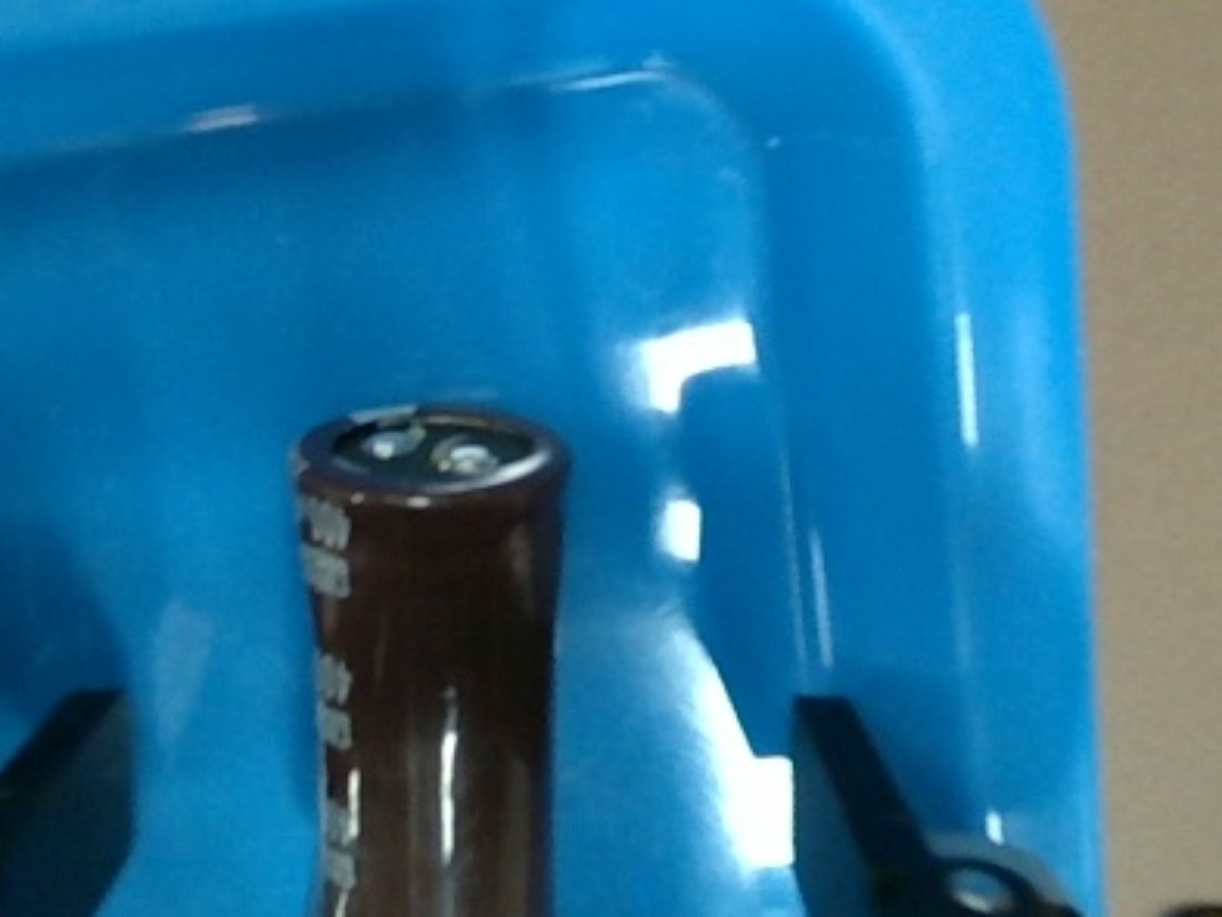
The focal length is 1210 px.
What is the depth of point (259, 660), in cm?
15.0
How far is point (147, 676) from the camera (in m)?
0.150
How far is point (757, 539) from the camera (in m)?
0.148
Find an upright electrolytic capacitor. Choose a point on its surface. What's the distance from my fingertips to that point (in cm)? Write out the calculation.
Where the fingertips would meet: at (459, 767), depth: about 16.4 cm
Upright electrolytic capacitor: at (433, 719), depth: about 12.0 cm
Forward = object depth - fingertip depth = 12.0 - 16.4 = -4.4 cm
Right of the fingertips: about 0.0 cm
Down from the fingertips: about -2.2 cm
Distance = sqrt(forward^2 + right^2 + down^2) = sqrt((-4.4)^2 + 0.0^2 + (-2.2)^2) = 4.9 cm
